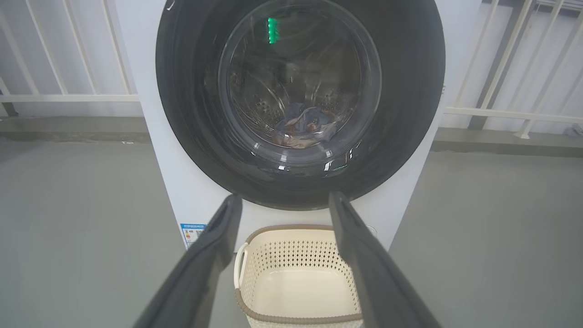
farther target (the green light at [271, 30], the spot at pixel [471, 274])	spot at pixel [471, 274]
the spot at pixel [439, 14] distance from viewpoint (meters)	0.344
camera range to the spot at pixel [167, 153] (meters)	0.454
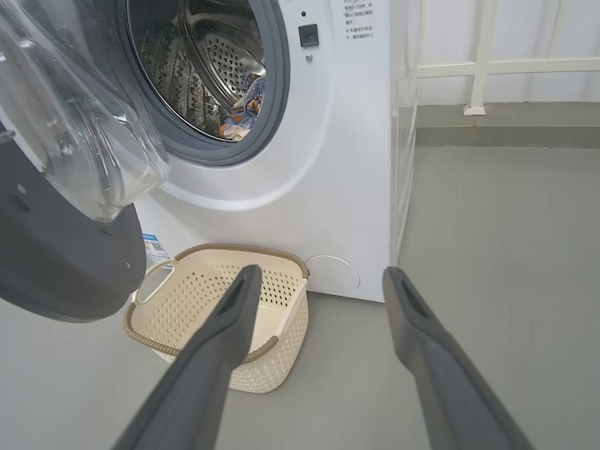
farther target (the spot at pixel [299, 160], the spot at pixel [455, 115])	spot at pixel [455, 115]
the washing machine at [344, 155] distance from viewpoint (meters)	0.398
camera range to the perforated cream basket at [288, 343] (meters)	0.439
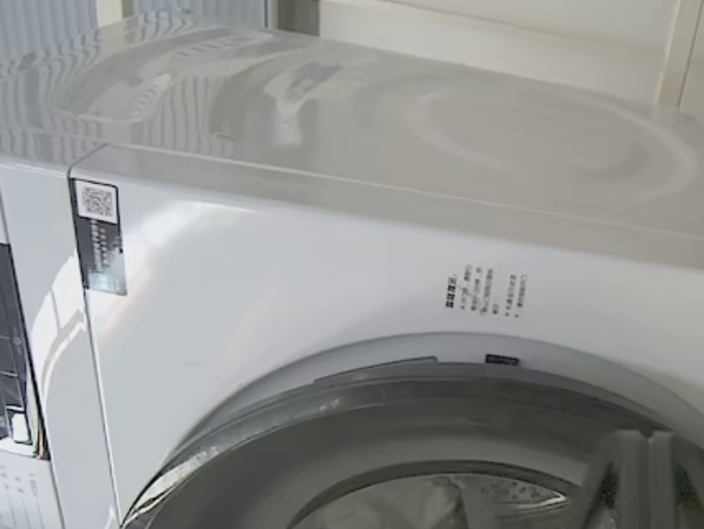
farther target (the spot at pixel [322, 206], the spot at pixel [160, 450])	spot at pixel [160, 450]
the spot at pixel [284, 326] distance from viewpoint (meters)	0.496
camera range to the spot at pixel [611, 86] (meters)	1.139
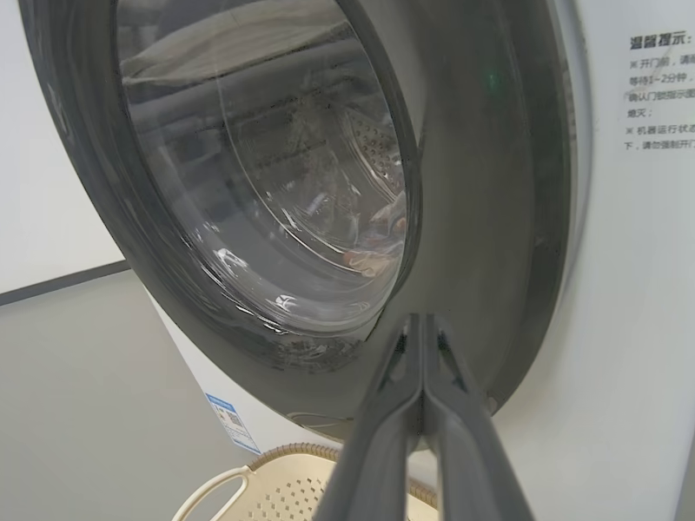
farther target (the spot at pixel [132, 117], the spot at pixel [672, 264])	spot at pixel [132, 117]
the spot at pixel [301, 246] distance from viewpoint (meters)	0.452
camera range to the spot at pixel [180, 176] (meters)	0.426
